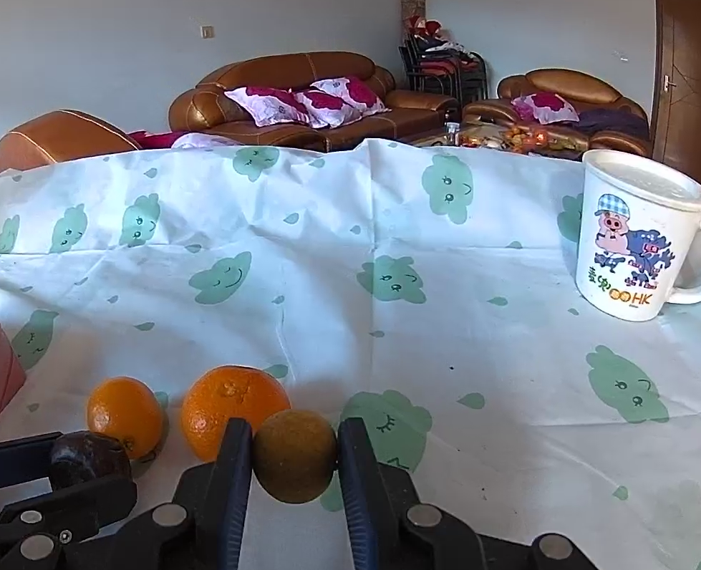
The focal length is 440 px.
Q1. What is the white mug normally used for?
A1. Holding drinks

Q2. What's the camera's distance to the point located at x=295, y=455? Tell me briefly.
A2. Maybe 0.105 metres.

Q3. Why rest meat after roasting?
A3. Resting lets the juices settle so less runs out when the meat is cut.

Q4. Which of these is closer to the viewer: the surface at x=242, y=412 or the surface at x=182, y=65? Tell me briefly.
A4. The surface at x=242, y=412.

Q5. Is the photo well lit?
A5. Yes, the scene is bright enough to see clearly.

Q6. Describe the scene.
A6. A black gripper holds a round brown object above a table covered with a white cloth printed with green smiling shapes. Orange fruits sit nearby and a decorated cup stands on the right. Behind the table are brown leather sofas with patterned pillows, stacked chairs and a wooden door.

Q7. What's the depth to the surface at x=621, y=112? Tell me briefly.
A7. The depth is 2.799 metres.

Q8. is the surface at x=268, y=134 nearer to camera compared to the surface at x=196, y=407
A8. Nope

